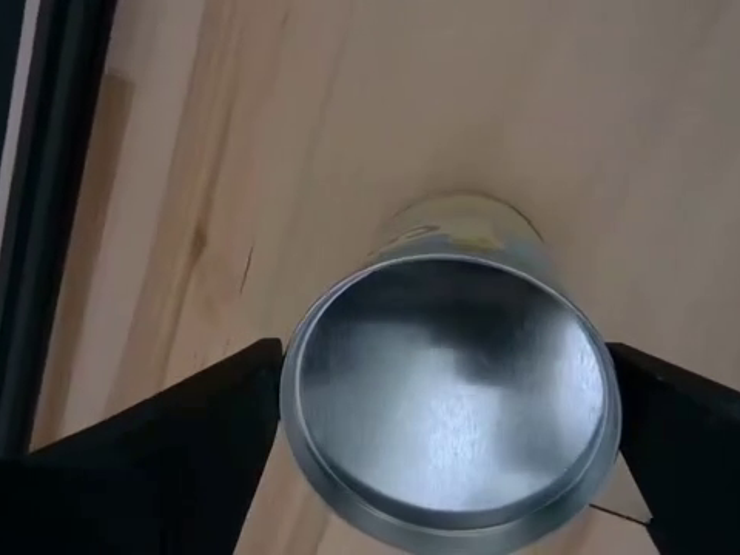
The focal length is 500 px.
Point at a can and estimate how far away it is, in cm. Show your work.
Location: (447, 396)
Opposite edges: (304, 476), (579, 311)
Span in the image = √((579 - 304)² + (476 - 311)²) = 321 px
Actual span ≈ 6.5 cm
Depth = focal length × actual span / span in the image = 500 × 6.5 / 321 = 10.1 cm
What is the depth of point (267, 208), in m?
0.244
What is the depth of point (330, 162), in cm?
19.6
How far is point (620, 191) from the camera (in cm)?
19.1
